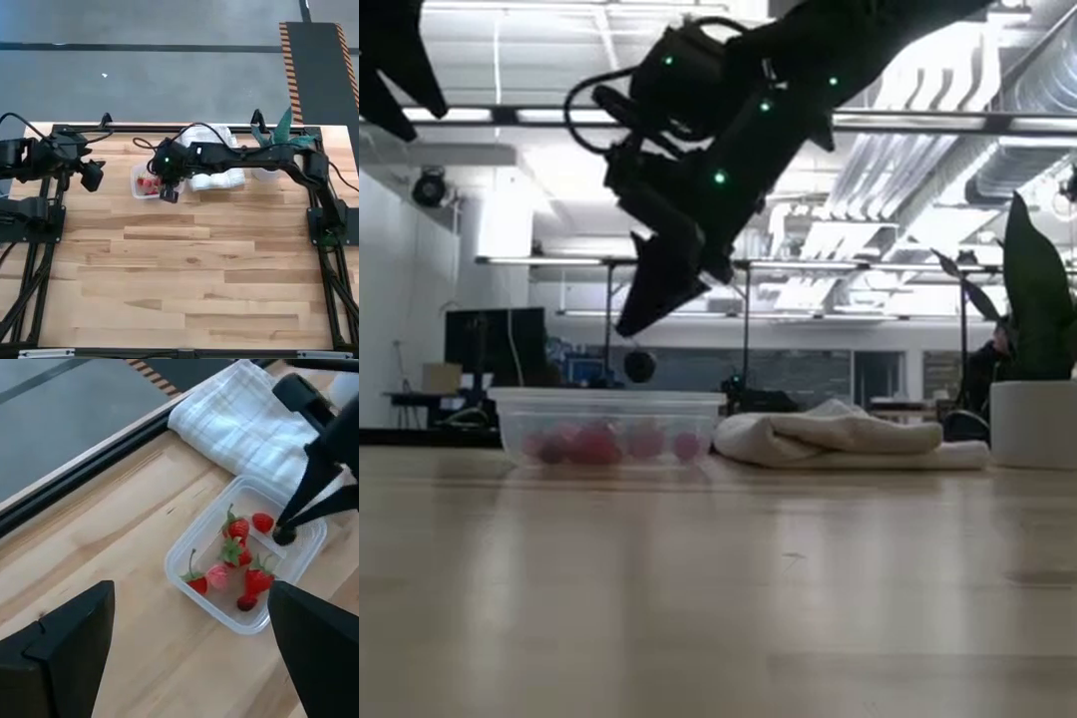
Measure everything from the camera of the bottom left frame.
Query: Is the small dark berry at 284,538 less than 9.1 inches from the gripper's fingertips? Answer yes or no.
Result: No
